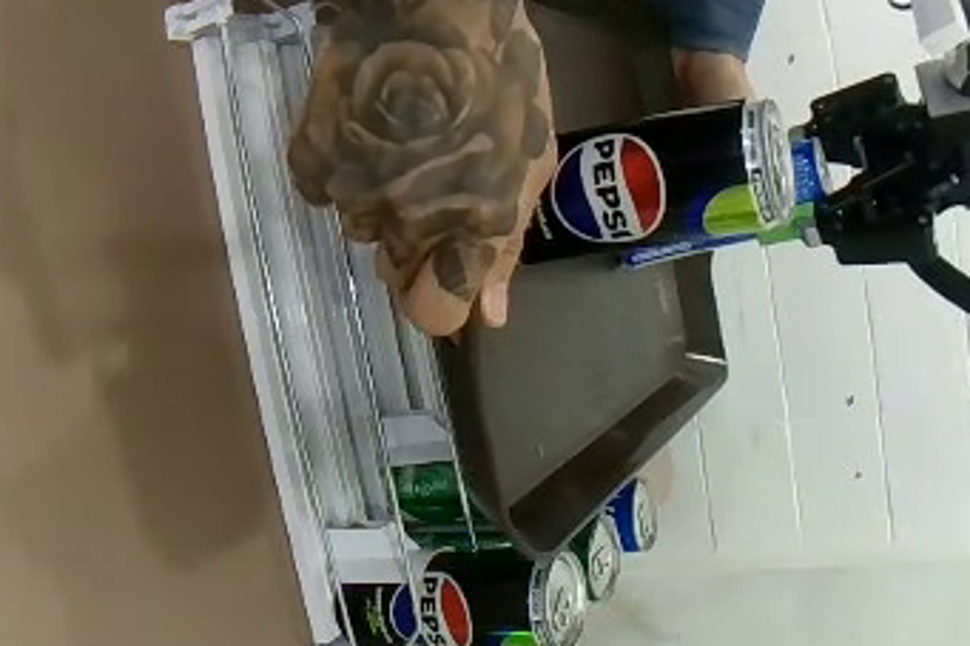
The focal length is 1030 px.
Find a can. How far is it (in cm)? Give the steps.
Position in the image: (470, 601)
Edge pixels: (342, 600), (584, 600)
Size in pixels = 584 - 342 = 242 px
Real size ≈ 13.6 cm
Depth = focal length * real size / size in pixels = 1030 * 13.6 / 242 = 57.9 cm
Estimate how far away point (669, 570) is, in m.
2.19
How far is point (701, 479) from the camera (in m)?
2.12
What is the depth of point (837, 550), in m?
2.02
